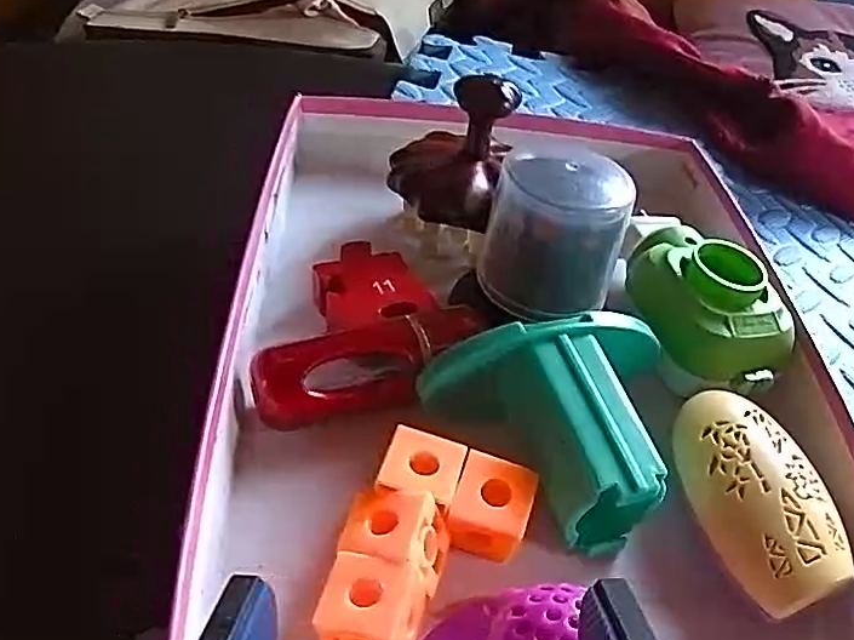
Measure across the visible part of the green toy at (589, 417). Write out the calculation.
Physical span: about 6.3 cm
Edge pixels: (497, 329), (666, 492)
Span in pixels = sqrt((666 - 497)^2 + (492 - 329)^2) = 235 px
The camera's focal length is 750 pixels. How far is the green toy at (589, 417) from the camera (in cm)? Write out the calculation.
Depth = focal length * physical span / span in pixels = 750 * 6.3 / 235 = 20.1 cm
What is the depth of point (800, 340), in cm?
23.6
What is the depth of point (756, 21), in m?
0.729
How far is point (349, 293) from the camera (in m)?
0.238
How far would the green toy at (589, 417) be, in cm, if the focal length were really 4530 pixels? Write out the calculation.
Depth = focal length * physical span / span in pixels = 4530 * 6.3 / 235 = 121.4 cm
